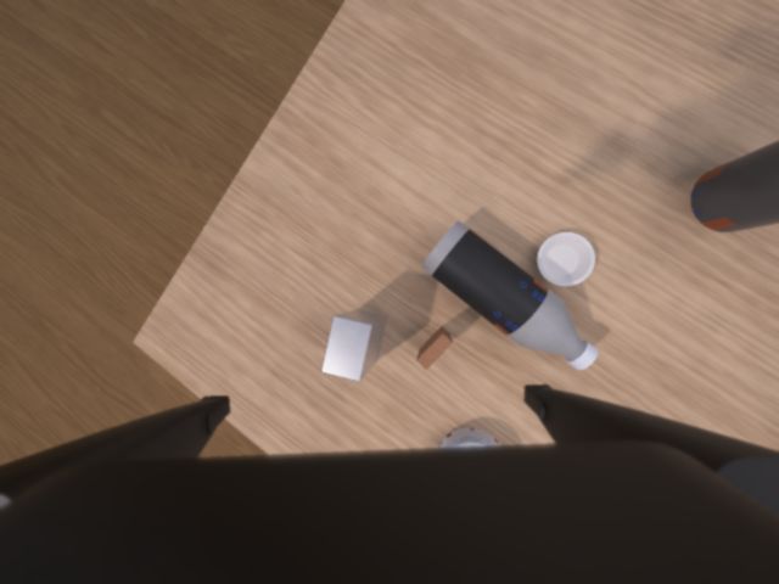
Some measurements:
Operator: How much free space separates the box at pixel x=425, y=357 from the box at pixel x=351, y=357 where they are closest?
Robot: About 1.9 in
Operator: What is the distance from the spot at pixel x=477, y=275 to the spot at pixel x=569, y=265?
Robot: About 5.1 in
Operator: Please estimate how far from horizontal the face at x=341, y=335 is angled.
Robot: About 0 degrees
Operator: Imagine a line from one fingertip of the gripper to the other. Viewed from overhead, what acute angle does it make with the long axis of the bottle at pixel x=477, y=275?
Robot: About 40 degrees
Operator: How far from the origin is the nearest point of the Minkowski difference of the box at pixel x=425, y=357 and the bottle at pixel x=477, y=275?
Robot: About 1.6 in
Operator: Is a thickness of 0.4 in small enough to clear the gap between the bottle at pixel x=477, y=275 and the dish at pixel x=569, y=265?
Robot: Yes
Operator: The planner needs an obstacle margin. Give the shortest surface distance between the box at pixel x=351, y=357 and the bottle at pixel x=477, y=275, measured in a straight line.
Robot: About 2.9 in
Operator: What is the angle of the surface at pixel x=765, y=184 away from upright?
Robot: About 0 degrees
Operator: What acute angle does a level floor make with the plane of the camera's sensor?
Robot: About 8 degrees
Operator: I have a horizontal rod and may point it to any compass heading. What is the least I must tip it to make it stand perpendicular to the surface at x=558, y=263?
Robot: About 90 degrees
